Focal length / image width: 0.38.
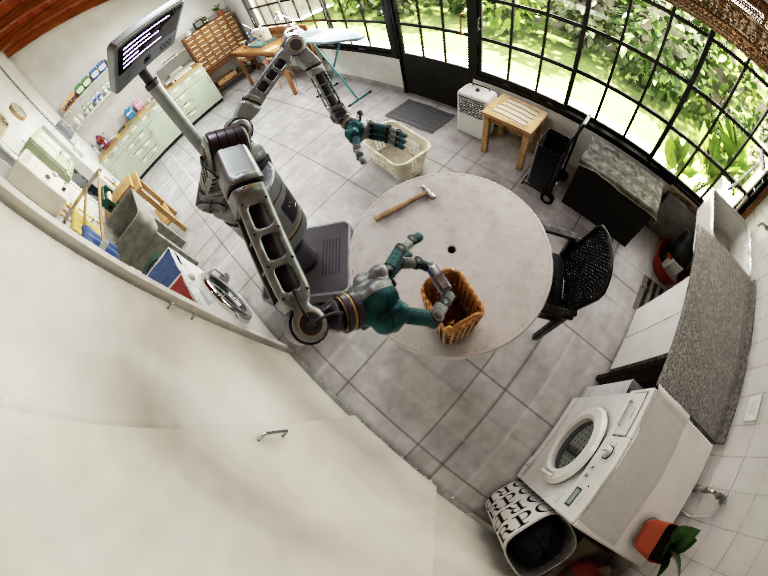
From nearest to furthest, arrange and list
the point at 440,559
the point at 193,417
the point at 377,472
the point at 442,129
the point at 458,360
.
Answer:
the point at 193,417 < the point at 440,559 < the point at 377,472 < the point at 458,360 < the point at 442,129

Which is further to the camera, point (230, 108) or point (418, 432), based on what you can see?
point (230, 108)

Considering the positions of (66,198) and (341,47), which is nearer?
(66,198)

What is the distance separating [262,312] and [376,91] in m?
2.83

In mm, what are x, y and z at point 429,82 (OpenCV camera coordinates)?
(479, -2162, 2541)

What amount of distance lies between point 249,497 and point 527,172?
106.83 inches

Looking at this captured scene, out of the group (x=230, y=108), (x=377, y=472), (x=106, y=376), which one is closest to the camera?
(x=106, y=376)

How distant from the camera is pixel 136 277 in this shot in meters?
0.78

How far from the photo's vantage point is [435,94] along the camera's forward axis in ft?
8.67

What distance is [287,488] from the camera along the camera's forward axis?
0.58 meters

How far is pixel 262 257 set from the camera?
19.58 inches

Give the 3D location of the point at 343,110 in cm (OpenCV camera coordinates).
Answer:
(-20.4, -89.3, 128.2)

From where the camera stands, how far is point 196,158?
3.26m

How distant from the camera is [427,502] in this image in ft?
3.69

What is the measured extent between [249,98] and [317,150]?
1806 mm

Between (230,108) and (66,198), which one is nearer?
(66,198)

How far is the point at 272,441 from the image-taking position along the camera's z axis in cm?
73.6

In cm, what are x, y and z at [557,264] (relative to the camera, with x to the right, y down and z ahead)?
(98.1, -13.3, 145.9)

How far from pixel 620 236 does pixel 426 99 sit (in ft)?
7.91

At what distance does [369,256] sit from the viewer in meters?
1.30

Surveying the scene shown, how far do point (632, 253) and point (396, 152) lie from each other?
224.6cm

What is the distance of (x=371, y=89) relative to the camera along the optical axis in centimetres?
303.3

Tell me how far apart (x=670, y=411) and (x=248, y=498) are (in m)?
1.41
